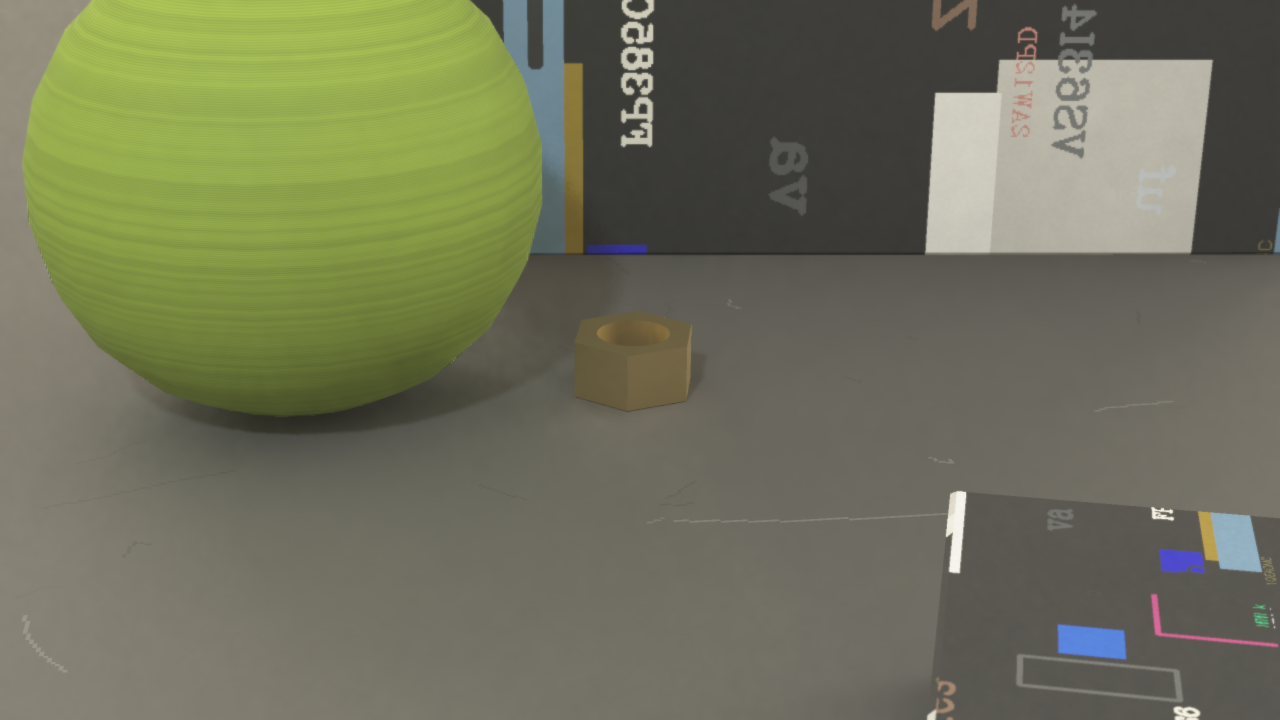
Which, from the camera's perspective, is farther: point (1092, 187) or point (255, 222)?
point (1092, 187)

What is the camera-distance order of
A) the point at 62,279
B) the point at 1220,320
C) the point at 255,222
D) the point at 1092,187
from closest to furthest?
1. the point at 255,222
2. the point at 62,279
3. the point at 1220,320
4. the point at 1092,187

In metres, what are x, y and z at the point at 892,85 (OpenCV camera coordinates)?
(0.051, -0.055, 0.409)

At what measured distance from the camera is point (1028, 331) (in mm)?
382

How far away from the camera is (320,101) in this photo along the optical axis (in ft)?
0.98

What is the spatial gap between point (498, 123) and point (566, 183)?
0.10 meters

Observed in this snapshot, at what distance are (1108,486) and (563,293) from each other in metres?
0.12

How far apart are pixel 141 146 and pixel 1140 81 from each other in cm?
20.8

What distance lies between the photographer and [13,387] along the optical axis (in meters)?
0.35

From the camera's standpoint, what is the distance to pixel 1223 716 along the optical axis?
20.4 cm

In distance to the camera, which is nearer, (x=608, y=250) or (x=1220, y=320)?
(x=1220, y=320)

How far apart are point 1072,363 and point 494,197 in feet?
0.38

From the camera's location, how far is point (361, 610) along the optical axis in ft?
0.92

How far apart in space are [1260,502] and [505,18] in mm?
176

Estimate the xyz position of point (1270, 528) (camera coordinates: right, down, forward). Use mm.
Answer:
(75, 20, 244)

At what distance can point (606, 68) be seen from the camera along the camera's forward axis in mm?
407

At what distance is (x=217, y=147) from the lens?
29.7cm

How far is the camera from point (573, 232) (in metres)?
0.42

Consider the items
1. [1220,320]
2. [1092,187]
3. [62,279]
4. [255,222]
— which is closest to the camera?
[255,222]

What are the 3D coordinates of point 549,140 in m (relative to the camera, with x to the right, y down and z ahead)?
(-0.018, -0.044, 0.412)

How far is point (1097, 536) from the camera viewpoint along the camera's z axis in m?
0.24

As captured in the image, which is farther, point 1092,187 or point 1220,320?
point 1092,187

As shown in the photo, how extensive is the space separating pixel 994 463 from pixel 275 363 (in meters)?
0.11
